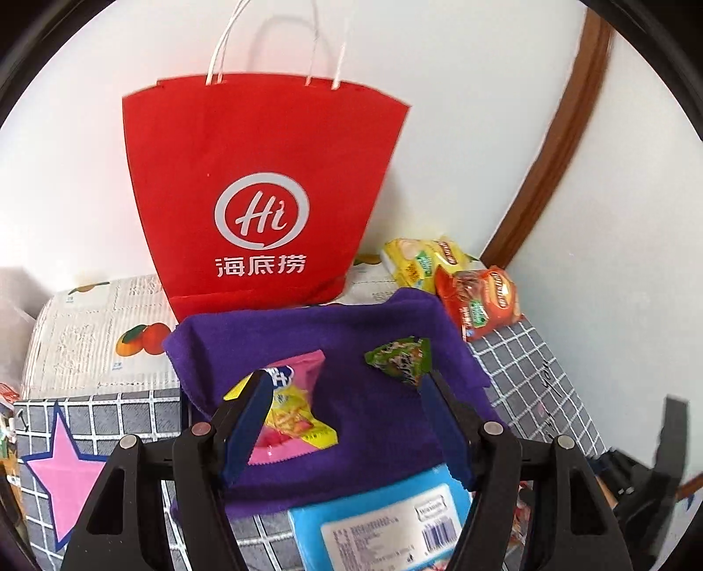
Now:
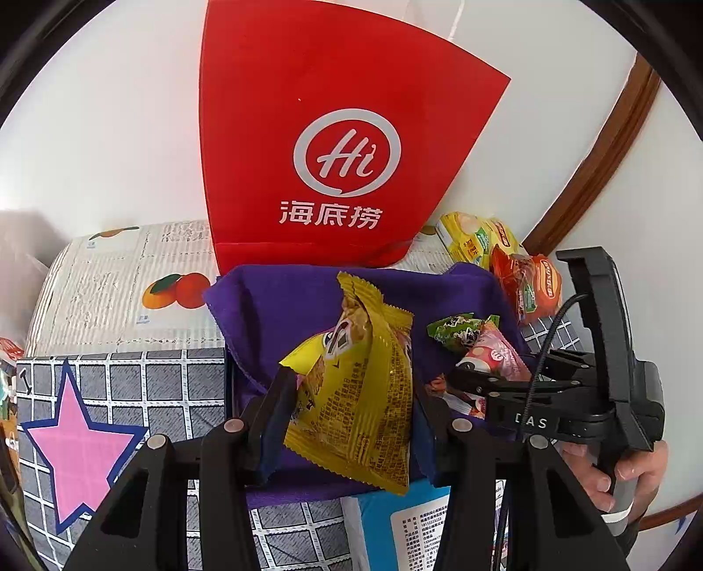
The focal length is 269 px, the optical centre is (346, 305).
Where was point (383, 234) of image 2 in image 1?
[313, 275]
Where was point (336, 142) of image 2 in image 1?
[248, 204]
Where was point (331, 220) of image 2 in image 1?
[261, 269]
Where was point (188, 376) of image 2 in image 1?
[155, 413]
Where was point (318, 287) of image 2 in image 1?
[259, 329]
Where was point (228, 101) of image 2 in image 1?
[153, 184]
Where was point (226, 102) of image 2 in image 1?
[152, 185]
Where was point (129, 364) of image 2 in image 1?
[107, 404]
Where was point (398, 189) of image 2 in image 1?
[315, 234]
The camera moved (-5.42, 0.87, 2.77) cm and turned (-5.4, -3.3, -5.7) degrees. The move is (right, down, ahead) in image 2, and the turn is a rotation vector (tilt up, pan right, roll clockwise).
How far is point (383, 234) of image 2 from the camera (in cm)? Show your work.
In image 1: (313, 275)
Lens distortion: small
With the camera's turn undone = (313, 275) rotated by (5.4, 3.3, 5.7) degrees = (333, 247)
Disparity in x = 333 − 383 = -50 px
Pixels from centre = 333 − 346 = -13 px
Depth = (focal length × move right − pixels from centre × move ahead) / disparity = (269 × (-5.42) − (-13) × 2.77) / (-50) = (-1457.98 − (-36.01)) / (-50) = -1421.97 / (-50) = 28.4 cm
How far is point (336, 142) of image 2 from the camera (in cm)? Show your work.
In image 1: (248, 204)
Lens distortion: too large to triangulate
Depth by eye ≈ 17.1 cm
